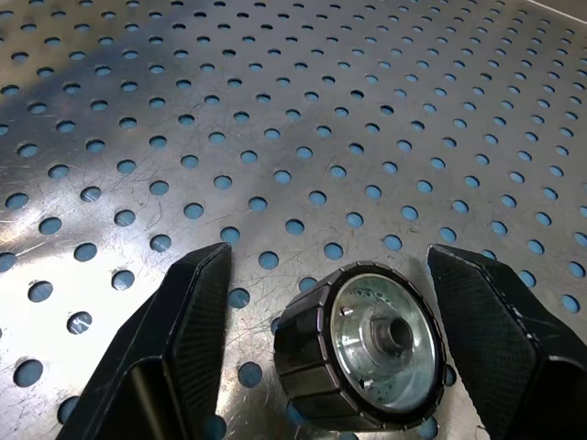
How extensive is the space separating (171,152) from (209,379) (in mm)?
84

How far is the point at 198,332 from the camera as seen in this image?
0.07 m

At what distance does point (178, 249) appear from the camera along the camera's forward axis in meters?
0.11

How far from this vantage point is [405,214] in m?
0.14

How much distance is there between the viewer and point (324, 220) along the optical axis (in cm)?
12.9

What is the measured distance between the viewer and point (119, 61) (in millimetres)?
153

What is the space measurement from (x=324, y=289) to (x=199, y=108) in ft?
0.32

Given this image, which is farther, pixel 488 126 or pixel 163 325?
pixel 488 126

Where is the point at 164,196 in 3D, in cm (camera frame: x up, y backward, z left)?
(0.8, -12.3, 4.2)

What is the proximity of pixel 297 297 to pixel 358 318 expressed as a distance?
0.03 metres

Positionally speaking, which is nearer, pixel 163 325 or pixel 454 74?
pixel 163 325

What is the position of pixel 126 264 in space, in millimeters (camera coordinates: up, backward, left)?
(-13, -108, 49)

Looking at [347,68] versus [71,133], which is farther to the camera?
[347,68]

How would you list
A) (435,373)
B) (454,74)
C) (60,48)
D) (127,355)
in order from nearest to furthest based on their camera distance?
(127,355), (435,373), (60,48), (454,74)

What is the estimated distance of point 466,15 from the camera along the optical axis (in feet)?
0.74

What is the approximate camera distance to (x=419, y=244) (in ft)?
0.42

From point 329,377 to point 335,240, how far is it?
2.20 inches

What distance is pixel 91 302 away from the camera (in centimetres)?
10.0

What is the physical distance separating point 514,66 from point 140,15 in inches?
7.84

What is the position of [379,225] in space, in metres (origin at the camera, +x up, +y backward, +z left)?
(-0.002, -0.131, -0.032)

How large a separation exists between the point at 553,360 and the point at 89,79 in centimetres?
17.1

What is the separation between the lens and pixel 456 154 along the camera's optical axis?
157 mm

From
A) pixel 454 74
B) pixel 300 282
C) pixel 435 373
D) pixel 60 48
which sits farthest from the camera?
pixel 454 74
